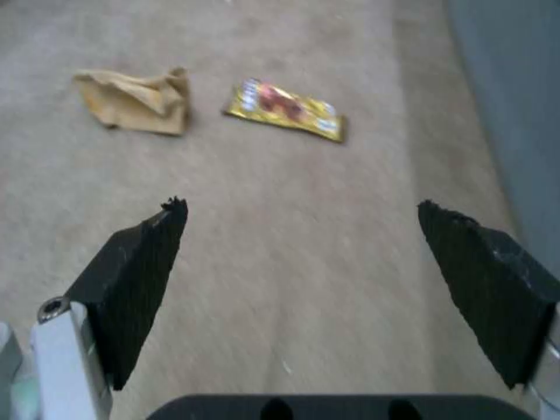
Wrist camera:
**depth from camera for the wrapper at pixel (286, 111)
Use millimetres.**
476 mm

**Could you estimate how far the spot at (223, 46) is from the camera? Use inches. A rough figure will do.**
24 in

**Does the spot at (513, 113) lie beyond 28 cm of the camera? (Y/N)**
Y

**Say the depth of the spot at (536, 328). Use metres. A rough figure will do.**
0.07 m

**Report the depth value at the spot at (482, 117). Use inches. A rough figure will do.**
19 in

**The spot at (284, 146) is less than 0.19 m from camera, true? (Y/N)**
N

